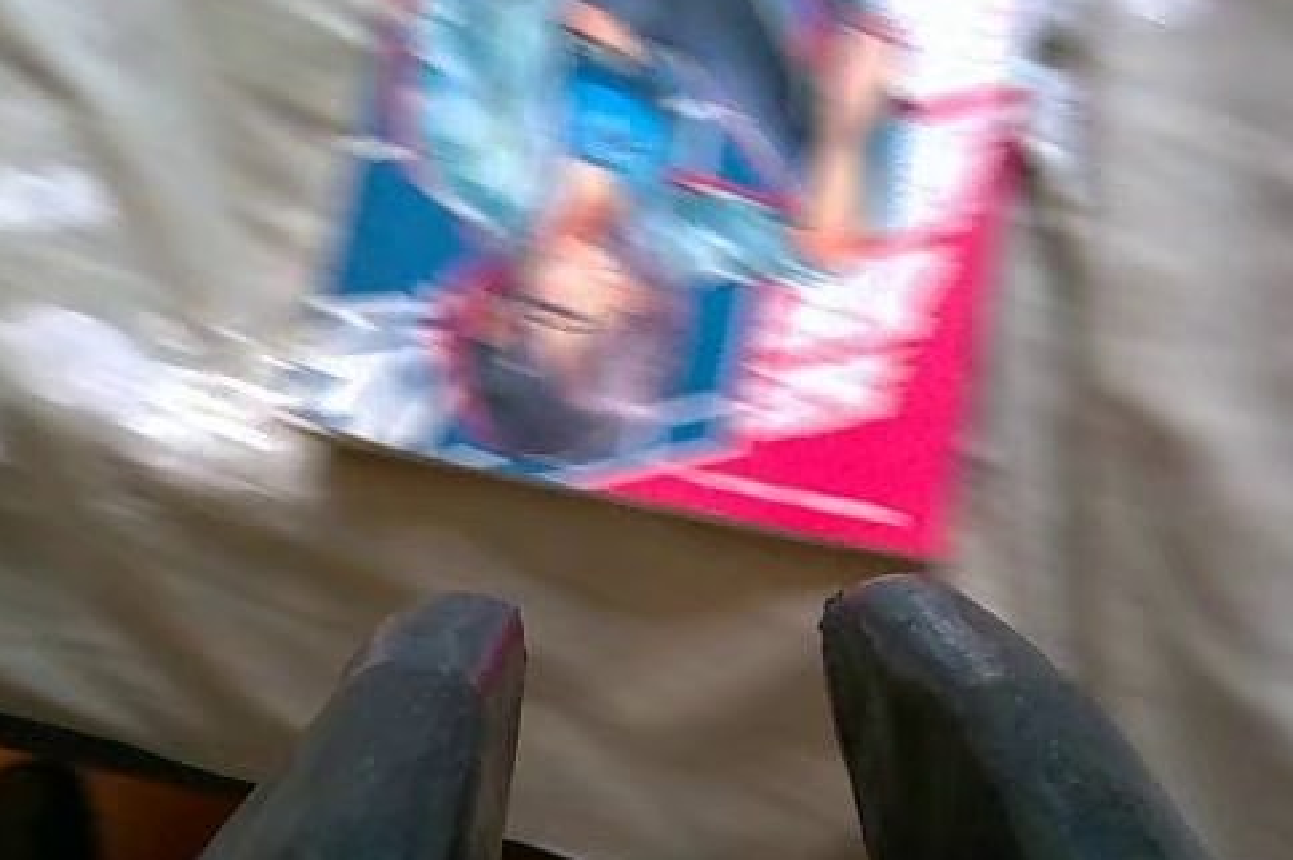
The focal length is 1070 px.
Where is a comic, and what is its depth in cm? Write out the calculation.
Pixel: (679, 174)
Opposite edges: (356, 120), (993, 247)
Size in the image = sqrt((993 - 356)**2 + (247 - 120)**2) = 650 px
Actual size ~ 14.4 cm
Distance = focal length * actual size / size in the image = 1070 * 14.4 / 650 = 23.7 cm
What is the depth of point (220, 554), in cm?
25.1
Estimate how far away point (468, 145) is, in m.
0.238
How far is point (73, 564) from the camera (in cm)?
25.5
